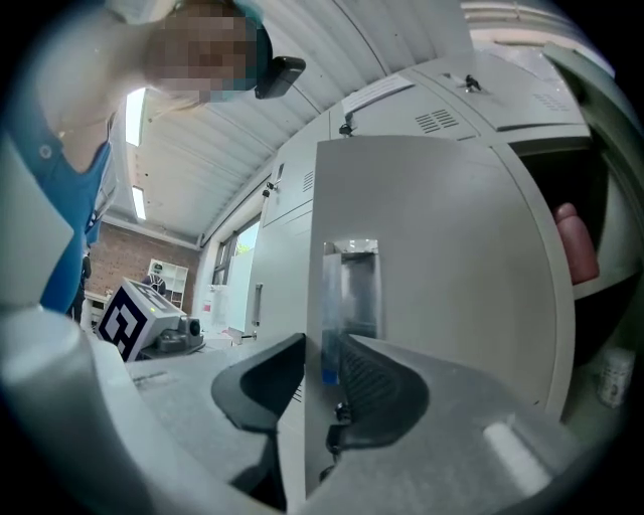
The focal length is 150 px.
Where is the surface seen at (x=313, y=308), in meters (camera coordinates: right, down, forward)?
(-0.008, 0.042, 0.121)

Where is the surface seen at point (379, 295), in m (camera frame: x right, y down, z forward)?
(0.047, 0.032, 0.119)

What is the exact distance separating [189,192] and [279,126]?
2.043m

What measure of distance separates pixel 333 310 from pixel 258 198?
2330 millimetres

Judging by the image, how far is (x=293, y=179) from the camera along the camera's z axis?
1.365ft

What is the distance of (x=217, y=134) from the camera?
1.253 meters

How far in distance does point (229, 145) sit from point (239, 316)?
235.2cm

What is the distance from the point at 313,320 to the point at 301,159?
0.477 meters

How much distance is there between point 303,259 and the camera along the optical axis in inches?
11.49

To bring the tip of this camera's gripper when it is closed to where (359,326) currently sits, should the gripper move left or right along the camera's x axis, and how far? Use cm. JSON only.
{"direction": "right", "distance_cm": 3.6}

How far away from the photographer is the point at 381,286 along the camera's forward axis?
121mm

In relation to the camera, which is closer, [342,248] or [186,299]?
[342,248]

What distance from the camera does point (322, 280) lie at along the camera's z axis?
0.408ft

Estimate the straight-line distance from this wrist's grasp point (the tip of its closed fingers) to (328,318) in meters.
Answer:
0.015

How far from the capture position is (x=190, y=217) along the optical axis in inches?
109.80

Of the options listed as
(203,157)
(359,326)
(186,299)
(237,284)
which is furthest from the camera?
(186,299)

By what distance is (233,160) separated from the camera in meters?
1.666

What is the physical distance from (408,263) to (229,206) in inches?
116.45

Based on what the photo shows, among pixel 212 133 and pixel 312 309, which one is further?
pixel 212 133

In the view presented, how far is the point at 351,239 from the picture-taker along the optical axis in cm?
13.1

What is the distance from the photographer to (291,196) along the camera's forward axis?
391 millimetres

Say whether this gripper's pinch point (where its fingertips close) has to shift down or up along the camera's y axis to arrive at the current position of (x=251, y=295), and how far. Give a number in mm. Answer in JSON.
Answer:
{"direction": "down", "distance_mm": 52}

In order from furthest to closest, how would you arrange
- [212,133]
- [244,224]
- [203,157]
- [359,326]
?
[244,224] → [203,157] → [212,133] → [359,326]

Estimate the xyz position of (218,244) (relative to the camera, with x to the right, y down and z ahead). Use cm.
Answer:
(-268.9, -30.6, 347.4)

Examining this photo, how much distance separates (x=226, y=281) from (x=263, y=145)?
2446 mm

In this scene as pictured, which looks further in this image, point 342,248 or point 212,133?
point 212,133

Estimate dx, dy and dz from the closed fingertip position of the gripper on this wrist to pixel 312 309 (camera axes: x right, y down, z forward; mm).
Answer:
(-2, -10, 14)
